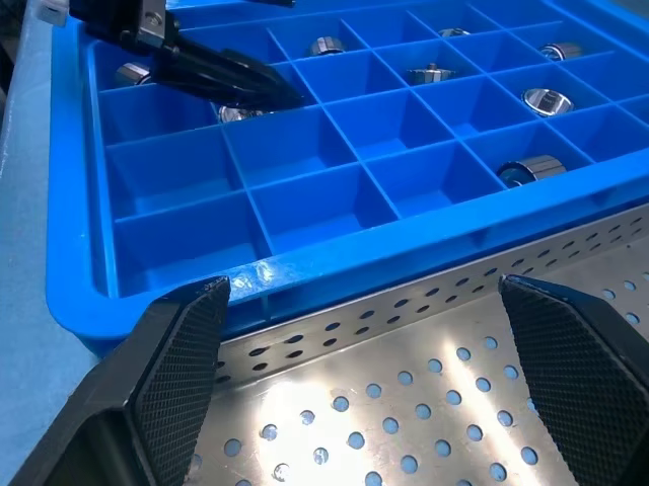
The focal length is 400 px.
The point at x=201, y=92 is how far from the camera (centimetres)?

I'd estimate 20.8 cm.

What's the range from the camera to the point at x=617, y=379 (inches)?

Maybe 2.5 in.

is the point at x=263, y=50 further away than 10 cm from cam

Yes.

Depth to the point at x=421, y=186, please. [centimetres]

The depth is 22.5 cm.

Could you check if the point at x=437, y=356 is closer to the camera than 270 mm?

Yes.

